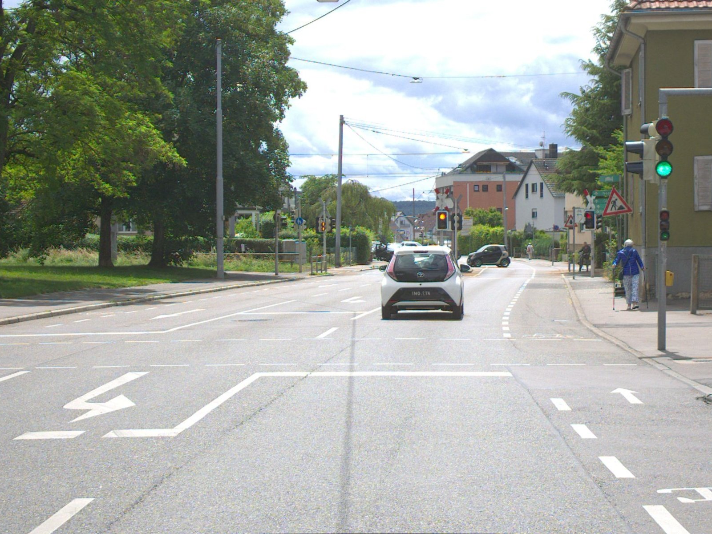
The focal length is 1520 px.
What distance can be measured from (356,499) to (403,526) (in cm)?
102

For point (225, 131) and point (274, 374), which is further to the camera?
point (225, 131)

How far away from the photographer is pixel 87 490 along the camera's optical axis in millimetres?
9864

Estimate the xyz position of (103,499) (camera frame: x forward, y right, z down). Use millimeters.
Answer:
(9482, -1569, 1432)

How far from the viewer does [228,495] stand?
9674 millimetres

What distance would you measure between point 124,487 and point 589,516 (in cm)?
316

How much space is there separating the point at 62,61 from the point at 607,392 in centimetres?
3272

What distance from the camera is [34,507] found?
364 inches

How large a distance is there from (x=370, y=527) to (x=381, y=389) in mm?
8216

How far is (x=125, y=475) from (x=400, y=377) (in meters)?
7.95

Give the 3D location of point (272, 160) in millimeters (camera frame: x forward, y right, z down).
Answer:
(71074, -3876, -4911)

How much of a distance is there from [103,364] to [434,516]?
1257 cm

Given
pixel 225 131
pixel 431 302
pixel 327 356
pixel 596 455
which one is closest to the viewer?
pixel 596 455

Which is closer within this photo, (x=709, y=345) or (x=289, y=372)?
(x=289, y=372)

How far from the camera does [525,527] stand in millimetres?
8417

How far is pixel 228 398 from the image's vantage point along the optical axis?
52.0 feet

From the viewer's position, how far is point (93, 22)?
4654cm

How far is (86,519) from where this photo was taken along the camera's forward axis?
8903 millimetres

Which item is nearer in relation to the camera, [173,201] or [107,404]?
[107,404]

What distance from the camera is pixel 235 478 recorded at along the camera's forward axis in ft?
34.1

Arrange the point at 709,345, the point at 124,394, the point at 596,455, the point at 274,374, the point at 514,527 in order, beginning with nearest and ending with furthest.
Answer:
the point at 514,527 < the point at 596,455 < the point at 124,394 < the point at 274,374 < the point at 709,345

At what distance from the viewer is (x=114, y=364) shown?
20777 mm

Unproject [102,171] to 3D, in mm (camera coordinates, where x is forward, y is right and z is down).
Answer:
(55061, -9146, -3407)
